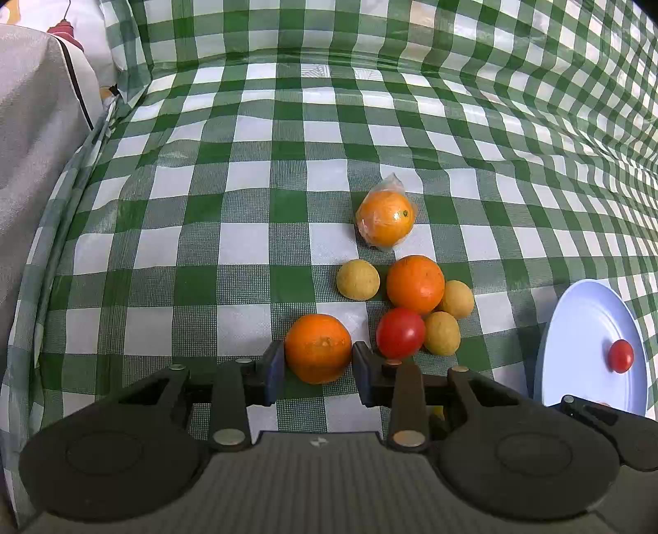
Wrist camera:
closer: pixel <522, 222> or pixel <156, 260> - pixel <156, 260>
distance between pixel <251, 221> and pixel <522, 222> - 241 mm
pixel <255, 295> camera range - 185 mm
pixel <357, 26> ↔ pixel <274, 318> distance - 330 mm
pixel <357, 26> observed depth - 264 mm
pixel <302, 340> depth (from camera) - 145 mm
